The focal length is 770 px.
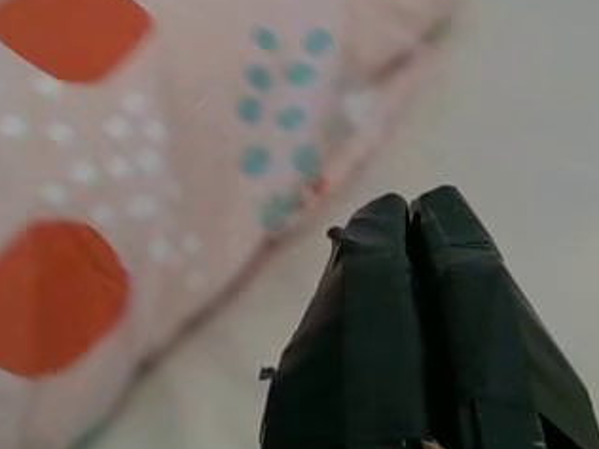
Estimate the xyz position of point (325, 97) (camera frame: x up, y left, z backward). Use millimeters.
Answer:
(61, -12, -364)

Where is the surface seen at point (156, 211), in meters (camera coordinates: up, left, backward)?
(0.006, 0.052, -0.286)

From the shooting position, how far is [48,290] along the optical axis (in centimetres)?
25.8

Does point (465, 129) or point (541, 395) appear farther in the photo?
point (465, 129)

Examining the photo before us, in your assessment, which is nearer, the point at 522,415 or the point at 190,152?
the point at 522,415

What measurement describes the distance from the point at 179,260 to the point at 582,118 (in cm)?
25.8

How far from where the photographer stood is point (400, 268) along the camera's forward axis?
0.262ft

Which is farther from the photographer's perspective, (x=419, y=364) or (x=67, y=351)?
(x=67, y=351)

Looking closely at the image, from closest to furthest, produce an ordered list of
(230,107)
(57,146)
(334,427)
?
(334,427)
(57,146)
(230,107)

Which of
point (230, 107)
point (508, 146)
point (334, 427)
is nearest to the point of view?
point (334, 427)

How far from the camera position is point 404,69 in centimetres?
46.2

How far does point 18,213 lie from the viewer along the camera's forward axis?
0.826ft

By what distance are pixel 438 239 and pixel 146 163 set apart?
20.9 cm

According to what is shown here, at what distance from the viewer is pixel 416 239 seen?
9.2 centimetres

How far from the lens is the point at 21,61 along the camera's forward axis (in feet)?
0.932

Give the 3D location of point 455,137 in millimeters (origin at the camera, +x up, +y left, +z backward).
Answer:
(50, -89, -433)

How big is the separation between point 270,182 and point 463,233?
24.5 centimetres

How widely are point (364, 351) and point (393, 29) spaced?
15.33 inches

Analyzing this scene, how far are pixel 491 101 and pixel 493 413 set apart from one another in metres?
0.413

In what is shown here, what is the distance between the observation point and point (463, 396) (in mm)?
70

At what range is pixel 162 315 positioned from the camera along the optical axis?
304 mm

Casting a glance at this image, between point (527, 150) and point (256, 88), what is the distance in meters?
0.168

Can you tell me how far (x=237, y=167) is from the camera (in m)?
0.317
